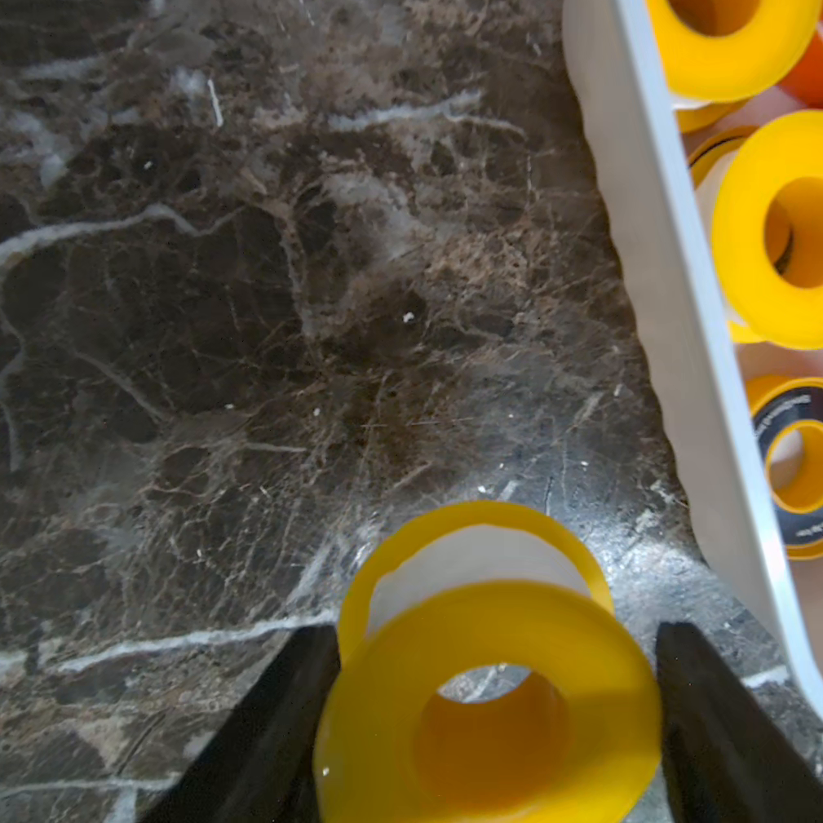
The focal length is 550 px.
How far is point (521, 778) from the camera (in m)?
0.08
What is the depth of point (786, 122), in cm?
14.2
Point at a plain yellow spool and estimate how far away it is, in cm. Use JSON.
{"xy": [550, 756], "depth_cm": 8.3}
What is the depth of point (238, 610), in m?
0.17
